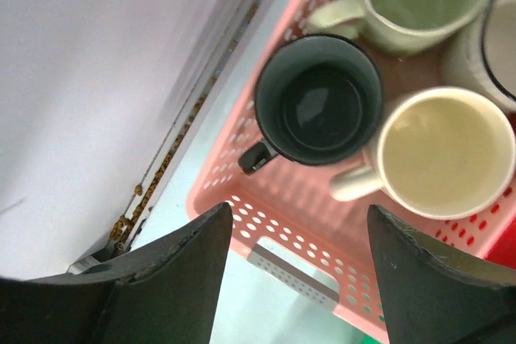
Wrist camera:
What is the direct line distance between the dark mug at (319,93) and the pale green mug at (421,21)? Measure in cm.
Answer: 10.3 cm
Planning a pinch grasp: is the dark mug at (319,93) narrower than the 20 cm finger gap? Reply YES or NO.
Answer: YES
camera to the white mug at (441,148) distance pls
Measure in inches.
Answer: 11.1 in
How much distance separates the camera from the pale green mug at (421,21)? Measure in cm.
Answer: 25.2 cm
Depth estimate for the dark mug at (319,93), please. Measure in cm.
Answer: 28.6 cm
